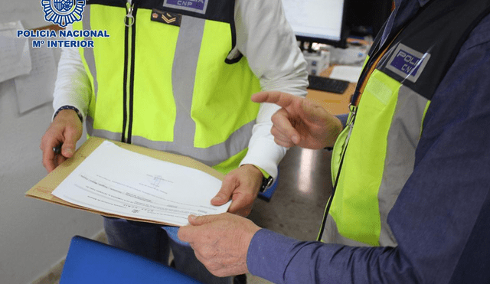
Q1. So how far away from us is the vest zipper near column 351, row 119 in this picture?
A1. 3.4 ft.

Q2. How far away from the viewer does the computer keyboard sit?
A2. 6.6 ft.

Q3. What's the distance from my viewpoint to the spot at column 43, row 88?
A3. 5.4 ft.

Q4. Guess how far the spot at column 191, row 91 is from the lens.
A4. 3.9 ft.

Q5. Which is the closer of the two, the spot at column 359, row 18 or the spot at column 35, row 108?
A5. The spot at column 35, row 108.

